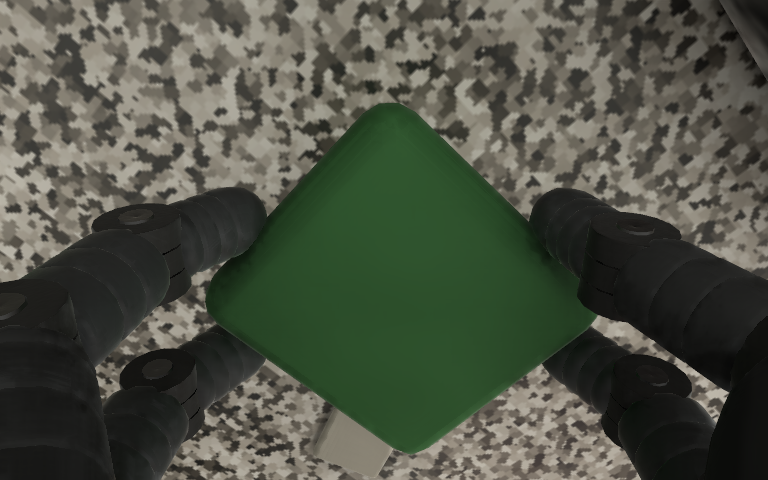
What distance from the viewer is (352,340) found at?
128 mm

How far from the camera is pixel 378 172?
0.362 feet

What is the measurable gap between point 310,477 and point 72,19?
23.1cm

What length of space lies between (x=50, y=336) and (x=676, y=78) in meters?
0.204

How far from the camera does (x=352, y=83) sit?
19.4 cm

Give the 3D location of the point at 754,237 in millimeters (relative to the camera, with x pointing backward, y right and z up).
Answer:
(-219, 150, 1)

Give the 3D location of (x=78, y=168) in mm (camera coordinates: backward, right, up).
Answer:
(-209, -118, 28)

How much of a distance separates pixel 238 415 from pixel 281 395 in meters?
0.025

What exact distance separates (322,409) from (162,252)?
0.176 m

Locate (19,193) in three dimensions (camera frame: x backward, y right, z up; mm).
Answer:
(-213, -144, 18)

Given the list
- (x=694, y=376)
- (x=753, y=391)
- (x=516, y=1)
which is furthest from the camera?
(x=694, y=376)

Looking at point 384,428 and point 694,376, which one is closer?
point 384,428

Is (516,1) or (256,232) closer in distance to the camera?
(256,232)

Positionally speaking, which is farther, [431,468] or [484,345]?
[431,468]

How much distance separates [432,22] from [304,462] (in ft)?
0.710

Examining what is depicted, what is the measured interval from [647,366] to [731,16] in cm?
12.7

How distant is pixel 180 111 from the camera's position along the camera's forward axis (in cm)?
19.9

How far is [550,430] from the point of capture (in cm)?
26.5

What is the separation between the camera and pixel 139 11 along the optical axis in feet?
0.605

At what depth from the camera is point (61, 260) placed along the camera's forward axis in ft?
0.290

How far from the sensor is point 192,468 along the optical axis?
0.912 feet

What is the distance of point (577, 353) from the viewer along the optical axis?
0.428 feet

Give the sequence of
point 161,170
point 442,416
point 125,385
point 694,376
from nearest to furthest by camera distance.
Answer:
point 125,385 → point 442,416 → point 161,170 → point 694,376
